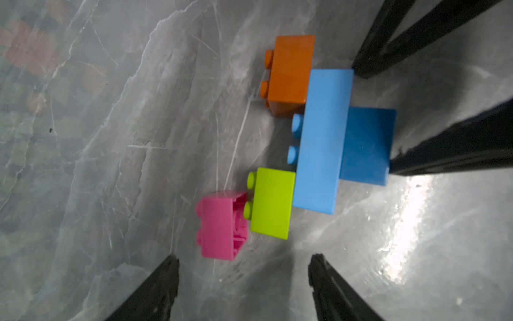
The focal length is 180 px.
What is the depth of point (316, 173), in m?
0.084
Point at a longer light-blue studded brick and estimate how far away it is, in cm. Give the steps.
Position in the image: (323, 133)
Edges: (300, 136), (343, 142)
Apparent size = sqrt((343 - 300)^2 + (142 - 136)^2) = 43 px
Real size ≈ 1.9 cm
Depth = focal length * real size / apparent size = 180 * 1.9 / 43 = 8.0 cm
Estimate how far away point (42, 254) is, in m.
0.186
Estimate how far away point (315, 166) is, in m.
0.085
